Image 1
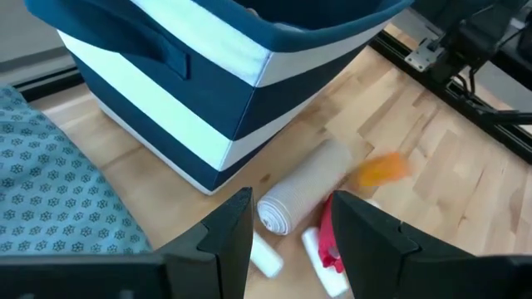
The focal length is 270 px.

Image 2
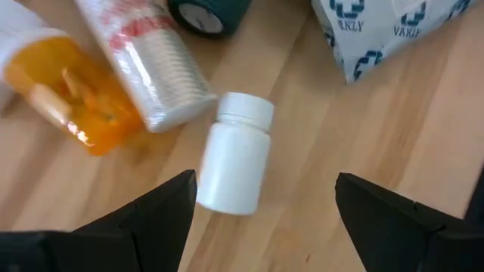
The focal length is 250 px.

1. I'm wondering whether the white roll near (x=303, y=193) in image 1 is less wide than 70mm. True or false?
true
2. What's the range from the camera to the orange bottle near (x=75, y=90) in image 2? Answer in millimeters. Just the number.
139
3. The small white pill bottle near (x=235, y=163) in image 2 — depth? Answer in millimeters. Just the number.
146
